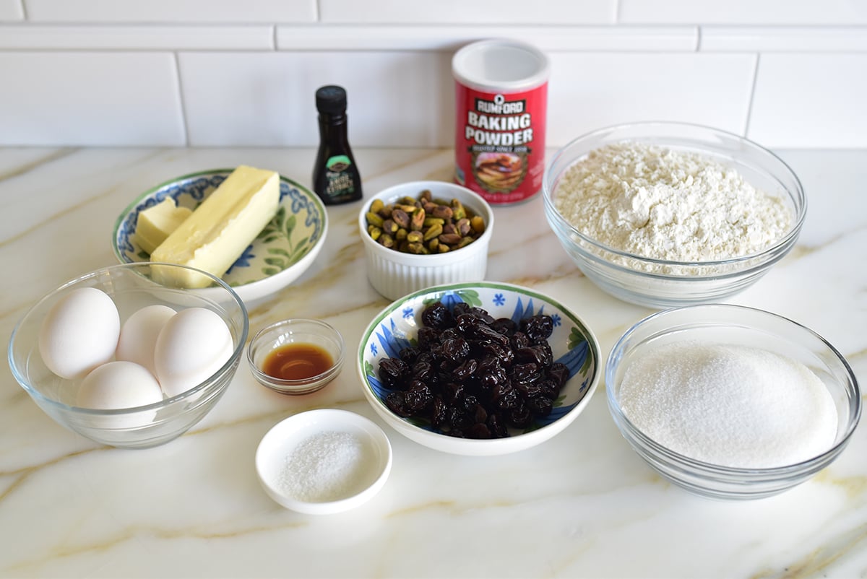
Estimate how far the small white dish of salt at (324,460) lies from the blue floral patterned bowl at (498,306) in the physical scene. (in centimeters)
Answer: Best guess: 15.6 cm.
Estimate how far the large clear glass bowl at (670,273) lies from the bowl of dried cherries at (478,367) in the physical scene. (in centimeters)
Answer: Best guess: 14.3 cm.
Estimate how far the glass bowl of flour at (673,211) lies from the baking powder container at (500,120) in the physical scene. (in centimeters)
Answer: Best guess: 14.4 cm.
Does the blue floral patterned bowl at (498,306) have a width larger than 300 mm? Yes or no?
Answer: No
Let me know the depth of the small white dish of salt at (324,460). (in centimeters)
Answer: It's roughly 67.6 cm from the lens.
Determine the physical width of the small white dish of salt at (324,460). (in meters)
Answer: Probably around 0.075 m.
